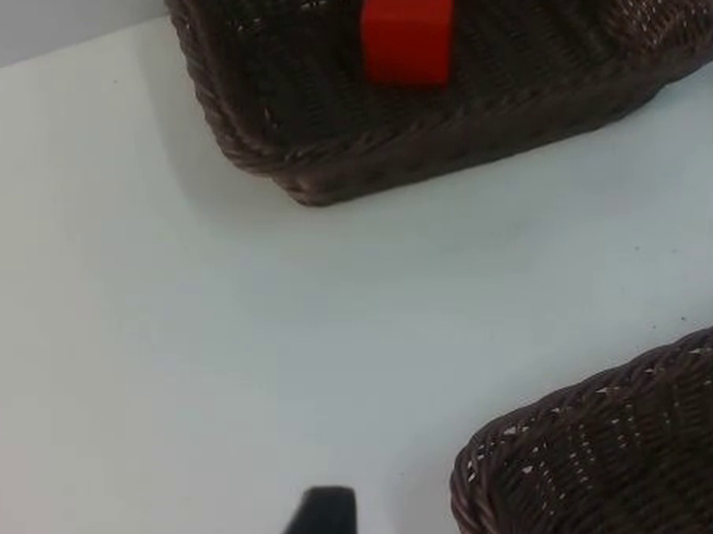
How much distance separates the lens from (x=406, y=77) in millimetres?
574

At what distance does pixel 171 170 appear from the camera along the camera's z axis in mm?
578

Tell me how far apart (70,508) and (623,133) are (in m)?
0.37

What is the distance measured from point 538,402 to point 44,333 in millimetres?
265

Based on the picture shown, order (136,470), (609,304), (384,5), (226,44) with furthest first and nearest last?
(226,44) > (384,5) > (609,304) > (136,470)

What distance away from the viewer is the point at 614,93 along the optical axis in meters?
0.53

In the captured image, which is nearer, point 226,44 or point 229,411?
point 229,411

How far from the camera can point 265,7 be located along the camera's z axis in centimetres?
61.2

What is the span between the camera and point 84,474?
0.47 meters

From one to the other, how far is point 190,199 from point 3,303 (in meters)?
0.12

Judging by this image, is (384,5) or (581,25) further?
(581,25)

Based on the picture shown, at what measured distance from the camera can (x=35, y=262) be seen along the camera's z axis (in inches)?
21.41

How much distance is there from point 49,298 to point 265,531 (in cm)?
18.2

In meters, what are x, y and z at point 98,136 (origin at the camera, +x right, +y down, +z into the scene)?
(-0.156, -0.079, 0.597)

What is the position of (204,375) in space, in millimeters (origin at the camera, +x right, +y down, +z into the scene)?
(-78, 56, 497)

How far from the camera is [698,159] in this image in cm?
56.4

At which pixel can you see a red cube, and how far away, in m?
[409,21], 0.541 m

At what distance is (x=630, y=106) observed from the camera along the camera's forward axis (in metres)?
0.56
